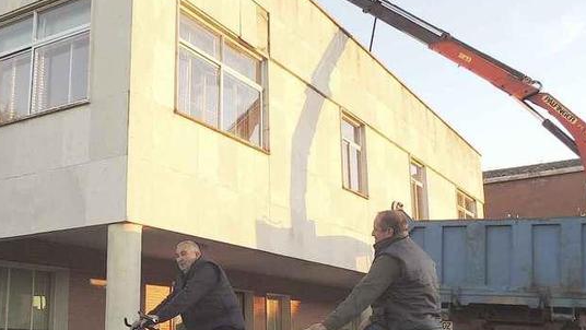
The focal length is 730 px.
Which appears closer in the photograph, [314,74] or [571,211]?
[314,74]

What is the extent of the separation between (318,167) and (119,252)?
572 centimetres

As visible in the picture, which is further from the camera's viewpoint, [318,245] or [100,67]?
[318,245]

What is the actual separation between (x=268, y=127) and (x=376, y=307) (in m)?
7.64

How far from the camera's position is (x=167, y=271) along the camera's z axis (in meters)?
13.4

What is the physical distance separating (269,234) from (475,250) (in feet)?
12.2

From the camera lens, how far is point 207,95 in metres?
10.9

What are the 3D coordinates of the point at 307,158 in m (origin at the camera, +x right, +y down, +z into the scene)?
(0.26, -0.11, 13.23)

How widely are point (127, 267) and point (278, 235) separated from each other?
3.78 m

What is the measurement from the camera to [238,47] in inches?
468

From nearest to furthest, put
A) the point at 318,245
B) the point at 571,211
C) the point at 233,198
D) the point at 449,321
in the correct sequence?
the point at 449,321 < the point at 233,198 < the point at 318,245 < the point at 571,211

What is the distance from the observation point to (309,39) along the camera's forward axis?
553 inches

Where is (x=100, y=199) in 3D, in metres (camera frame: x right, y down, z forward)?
(-2.38, 0.42, 8.84)

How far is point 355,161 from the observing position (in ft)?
51.1

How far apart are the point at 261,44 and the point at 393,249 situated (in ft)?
27.0

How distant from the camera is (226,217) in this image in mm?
10563

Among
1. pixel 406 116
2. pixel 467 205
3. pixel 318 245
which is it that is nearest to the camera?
pixel 318 245

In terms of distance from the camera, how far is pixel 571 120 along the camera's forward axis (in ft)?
51.3

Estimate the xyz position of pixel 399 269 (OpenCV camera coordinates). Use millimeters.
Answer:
(674, 662, 4610)

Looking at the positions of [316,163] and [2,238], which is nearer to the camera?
[2,238]

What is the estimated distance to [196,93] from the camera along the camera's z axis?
421 inches

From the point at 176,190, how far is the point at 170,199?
0.64 feet

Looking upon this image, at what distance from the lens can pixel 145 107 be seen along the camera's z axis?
9187mm
